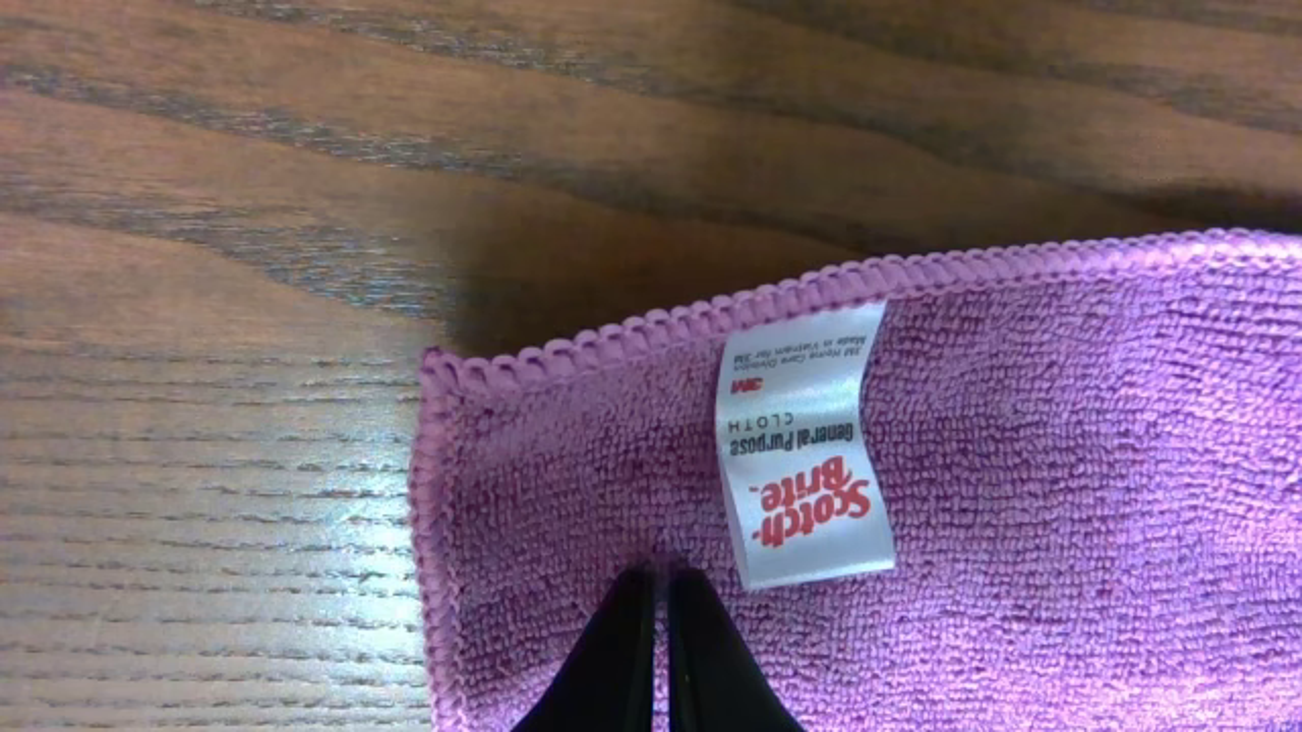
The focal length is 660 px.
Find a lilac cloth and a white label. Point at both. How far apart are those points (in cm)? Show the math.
Lilac cloth: at (1083, 389), depth ≈ 9.2 cm
White label: at (802, 497), depth ≈ 8.9 cm
Offset in the image plane ≈ 4.3 cm
Depth offset = 9.2 − 8.9 = 0.3 cm
Total distance = √(offset in the image plane² + depth offset²) = √(4.3² + 0.3²) = 4.3 cm
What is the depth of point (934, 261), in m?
0.085
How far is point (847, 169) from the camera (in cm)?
8.8
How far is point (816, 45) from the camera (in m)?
0.085
